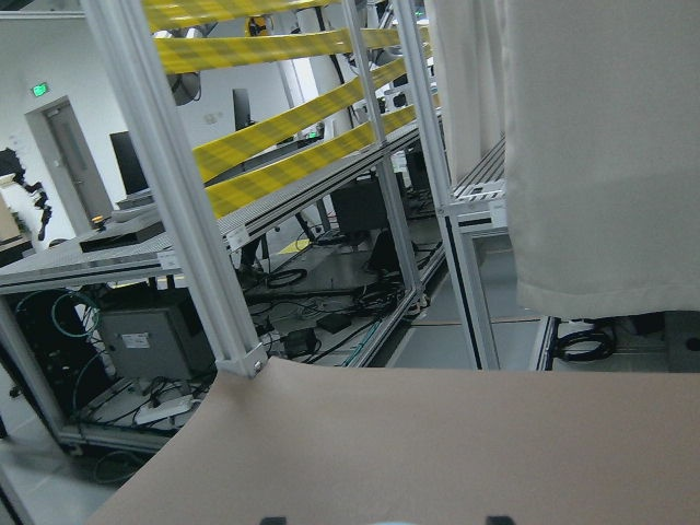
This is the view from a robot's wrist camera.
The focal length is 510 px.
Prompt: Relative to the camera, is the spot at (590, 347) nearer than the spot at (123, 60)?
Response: Nope

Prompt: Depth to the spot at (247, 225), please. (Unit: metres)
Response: 1.43 m

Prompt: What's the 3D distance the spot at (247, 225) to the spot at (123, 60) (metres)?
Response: 1.06 m

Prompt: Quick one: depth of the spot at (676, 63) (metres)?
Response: 0.76 m

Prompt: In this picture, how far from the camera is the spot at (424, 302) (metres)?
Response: 2.49 m

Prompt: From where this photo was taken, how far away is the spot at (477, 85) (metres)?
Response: 1.31 m

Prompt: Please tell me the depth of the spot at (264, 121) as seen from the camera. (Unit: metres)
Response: 1.63 m

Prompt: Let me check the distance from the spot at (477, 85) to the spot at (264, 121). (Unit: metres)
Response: 0.68 m

